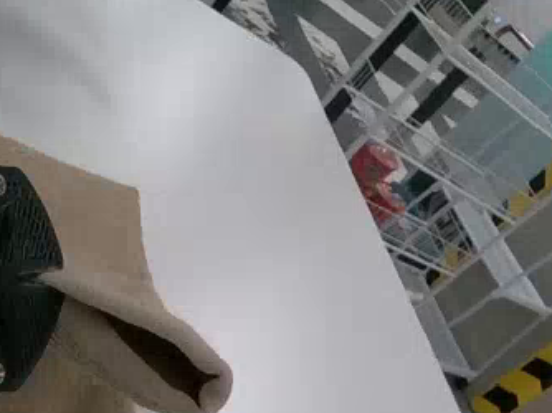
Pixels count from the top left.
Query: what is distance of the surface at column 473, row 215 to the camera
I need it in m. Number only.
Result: 2.454
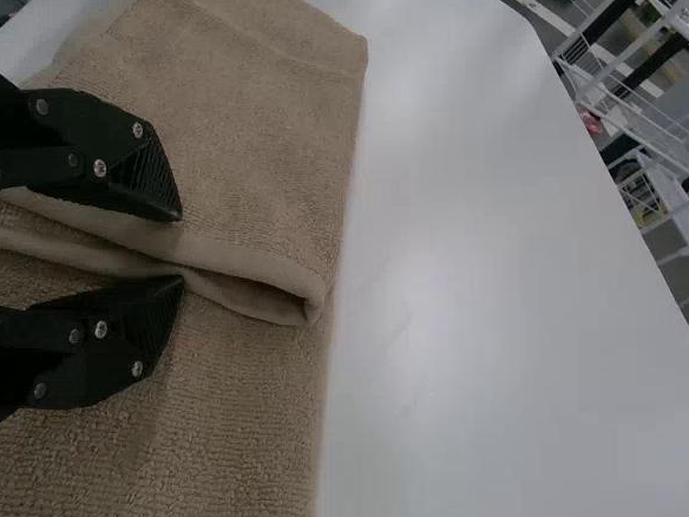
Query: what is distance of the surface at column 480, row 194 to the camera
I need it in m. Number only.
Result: 0.408
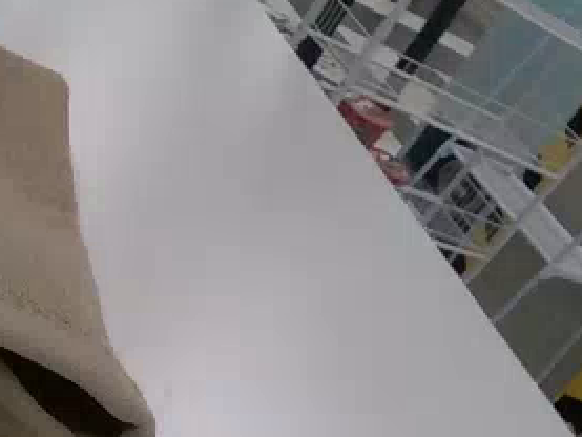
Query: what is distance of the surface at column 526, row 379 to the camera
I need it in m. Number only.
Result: 0.633
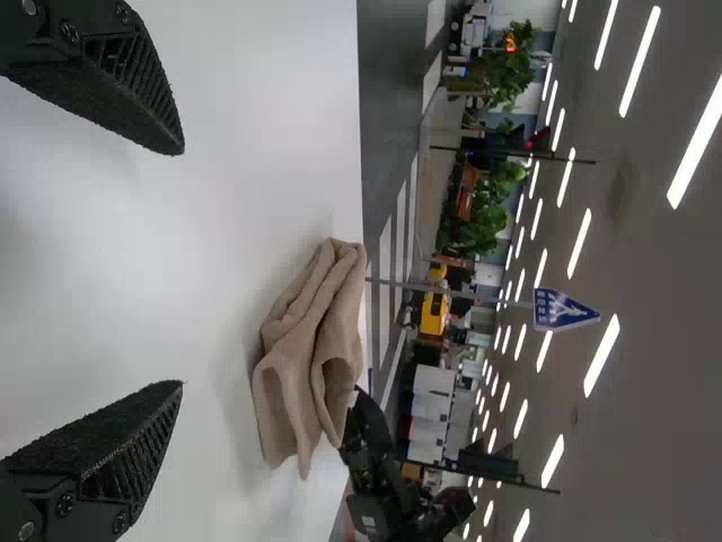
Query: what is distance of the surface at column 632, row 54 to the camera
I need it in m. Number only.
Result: 5.761
